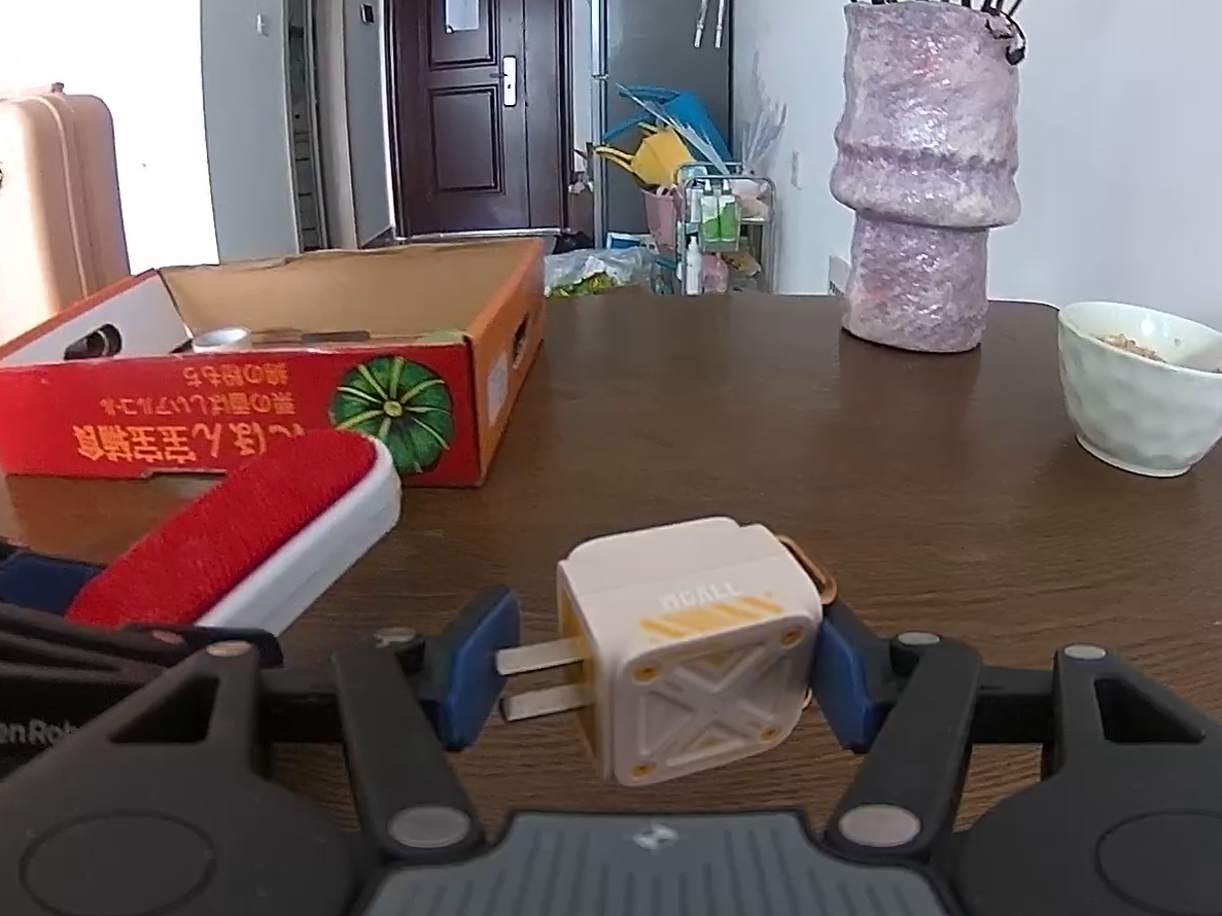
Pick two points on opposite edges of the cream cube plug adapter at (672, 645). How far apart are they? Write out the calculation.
Actual size ≈ 4.9 cm
Endpoints: (600, 769), (743, 526)
Size in pixels = √((743 - 600)² + (769 - 526)²) = 282 px
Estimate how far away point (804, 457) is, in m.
0.370
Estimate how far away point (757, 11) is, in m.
2.197
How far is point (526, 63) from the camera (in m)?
4.244
